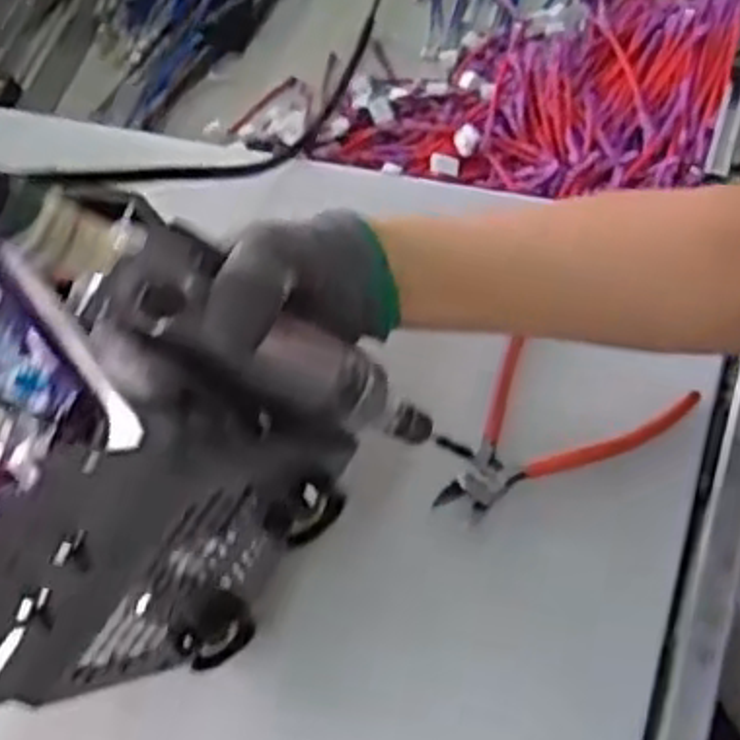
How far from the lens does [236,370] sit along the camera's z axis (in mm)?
473

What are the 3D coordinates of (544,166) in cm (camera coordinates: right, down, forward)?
(11.7, -13.6, 73.2)

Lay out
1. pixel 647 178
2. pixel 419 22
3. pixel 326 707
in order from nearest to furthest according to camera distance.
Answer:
pixel 326 707 < pixel 647 178 < pixel 419 22

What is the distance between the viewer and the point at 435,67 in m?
0.816

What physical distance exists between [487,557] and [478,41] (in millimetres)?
393

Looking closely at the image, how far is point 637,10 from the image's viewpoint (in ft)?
2.578

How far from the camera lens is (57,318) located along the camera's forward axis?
0.473m

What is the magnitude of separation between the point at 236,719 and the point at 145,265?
29.0cm

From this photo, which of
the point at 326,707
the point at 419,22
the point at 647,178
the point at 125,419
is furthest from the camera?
the point at 419,22

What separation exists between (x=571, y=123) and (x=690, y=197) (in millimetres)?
284

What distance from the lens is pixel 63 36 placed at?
0.886 meters

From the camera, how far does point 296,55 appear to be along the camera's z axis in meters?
0.839

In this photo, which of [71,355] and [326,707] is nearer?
[71,355]

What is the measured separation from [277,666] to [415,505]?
0.115 metres

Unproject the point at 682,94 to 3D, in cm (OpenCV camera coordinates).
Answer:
(21.2, -18.7, 73.2)

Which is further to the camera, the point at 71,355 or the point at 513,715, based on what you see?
the point at 513,715

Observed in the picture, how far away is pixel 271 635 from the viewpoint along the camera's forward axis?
625 mm

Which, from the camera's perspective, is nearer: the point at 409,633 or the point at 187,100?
the point at 409,633

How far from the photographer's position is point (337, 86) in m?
0.840

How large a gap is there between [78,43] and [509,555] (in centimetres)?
53.7

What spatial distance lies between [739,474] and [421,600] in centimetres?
19.3

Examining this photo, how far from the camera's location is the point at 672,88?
735 mm

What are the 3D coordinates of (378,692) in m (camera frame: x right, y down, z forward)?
(0.006, 0.180, 0.632)
